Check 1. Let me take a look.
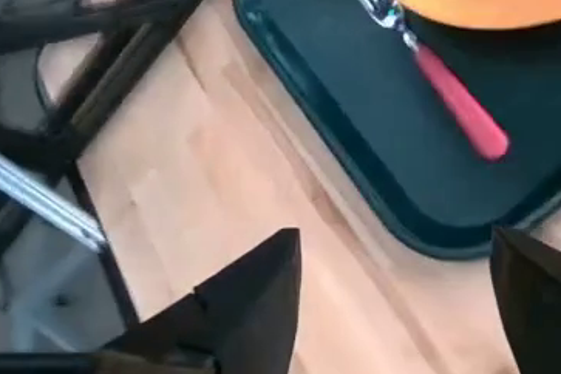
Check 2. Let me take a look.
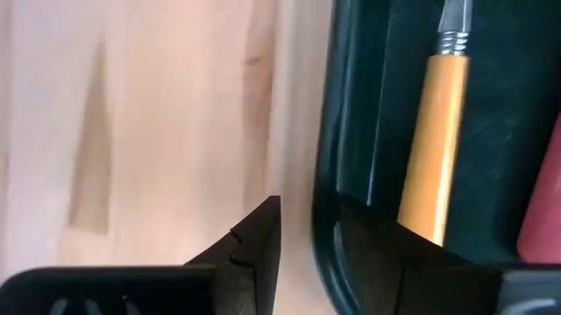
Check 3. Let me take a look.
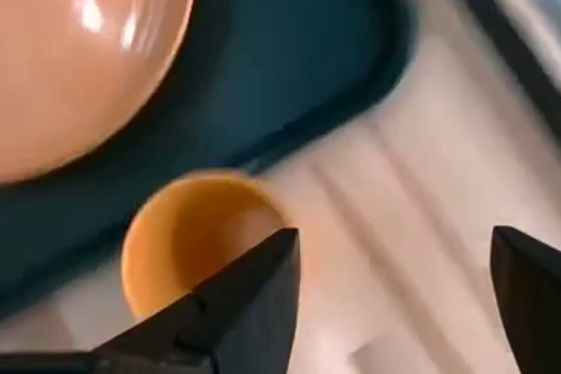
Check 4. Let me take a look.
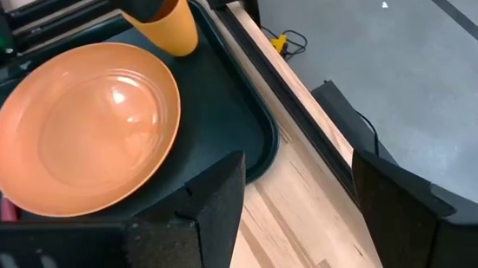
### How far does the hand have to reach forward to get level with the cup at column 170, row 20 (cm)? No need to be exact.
28 centimetres.

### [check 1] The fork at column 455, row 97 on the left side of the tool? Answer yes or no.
No.

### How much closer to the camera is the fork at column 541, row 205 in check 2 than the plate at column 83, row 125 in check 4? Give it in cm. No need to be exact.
30 centimetres.

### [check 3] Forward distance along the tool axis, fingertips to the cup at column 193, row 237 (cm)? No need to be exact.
17 centimetres.

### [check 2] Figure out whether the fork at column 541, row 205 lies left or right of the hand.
Right.

